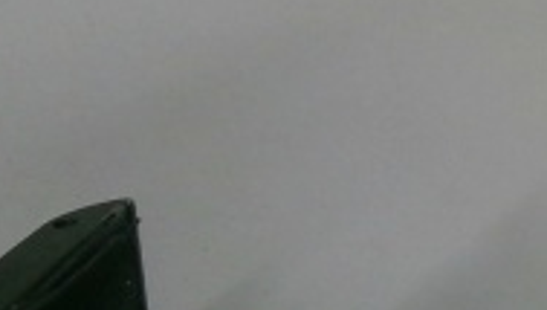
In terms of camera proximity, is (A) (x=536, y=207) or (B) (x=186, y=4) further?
(B) (x=186, y=4)

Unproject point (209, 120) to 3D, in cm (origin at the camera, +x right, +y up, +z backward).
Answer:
(-1.4, 0.8, -15.2)

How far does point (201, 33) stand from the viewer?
169 millimetres

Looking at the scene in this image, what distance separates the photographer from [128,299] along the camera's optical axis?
0.09 metres

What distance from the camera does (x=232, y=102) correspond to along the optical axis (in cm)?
15.5

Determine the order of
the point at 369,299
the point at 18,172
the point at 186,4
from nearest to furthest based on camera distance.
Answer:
the point at 369,299, the point at 18,172, the point at 186,4

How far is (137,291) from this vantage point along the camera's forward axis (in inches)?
3.46

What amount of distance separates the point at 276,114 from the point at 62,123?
0.05 meters

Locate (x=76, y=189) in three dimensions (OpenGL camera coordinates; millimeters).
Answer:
(-42, -8, -142)

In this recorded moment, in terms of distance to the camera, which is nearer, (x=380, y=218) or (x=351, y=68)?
(x=380, y=218)

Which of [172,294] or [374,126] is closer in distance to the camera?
[172,294]

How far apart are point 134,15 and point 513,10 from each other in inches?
4.08

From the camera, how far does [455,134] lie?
0.15m

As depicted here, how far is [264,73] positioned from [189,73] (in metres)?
0.02

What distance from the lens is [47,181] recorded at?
0.14 m

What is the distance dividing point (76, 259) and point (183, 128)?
0.254ft

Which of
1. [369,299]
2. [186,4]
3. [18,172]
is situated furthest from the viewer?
[186,4]

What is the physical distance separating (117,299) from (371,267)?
6.2cm

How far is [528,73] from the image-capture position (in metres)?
0.16

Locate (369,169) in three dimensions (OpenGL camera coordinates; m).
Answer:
(0.022, -0.003, -0.143)

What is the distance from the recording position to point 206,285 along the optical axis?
12.8 centimetres

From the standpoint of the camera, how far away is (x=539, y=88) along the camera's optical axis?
0.16 meters
